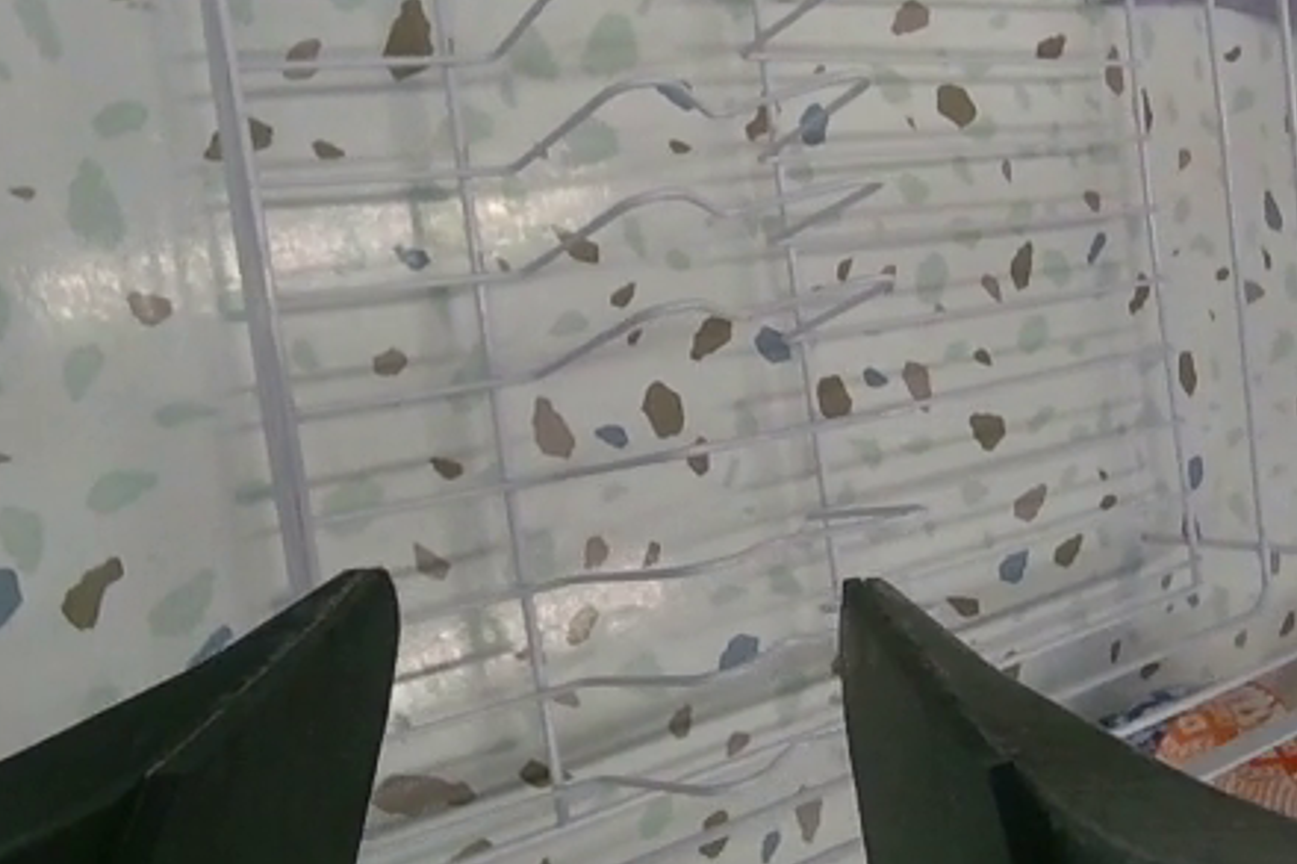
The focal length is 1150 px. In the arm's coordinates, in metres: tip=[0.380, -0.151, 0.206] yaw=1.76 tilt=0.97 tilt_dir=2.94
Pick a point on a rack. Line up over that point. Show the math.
Rack: pixel (729, 243)
Going straight down, the gripper lands at: (290, 502)
Offset right in the image ~ 0.145 m
Offset up in the image ~ 0.085 m
Image right, in the arm's axes = (cos(yaw), sin(yaw)) = (cos(1.76), sin(1.76)) = (-0.188, 0.982)
Image up, in the arm's axes = (-sin(yaw), cos(yaw)) = (-0.982, -0.188)
Move = offset right * image right + offset up * image up = 0.145 * (-0.188, 0.982) + 0.085 * (-0.982, -0.188) = (-0.111, 0.126) m
Target = tip + move = (0.380, -0.151) + (-0.111, 0.126) = (0.269, -0.025) m
Length of the move = sqrt((-0.111)**2 + 0.126**2) = 0.168 m
Lined up to begin with (within 0.02 m)? 0.168 >= 0.02, so no
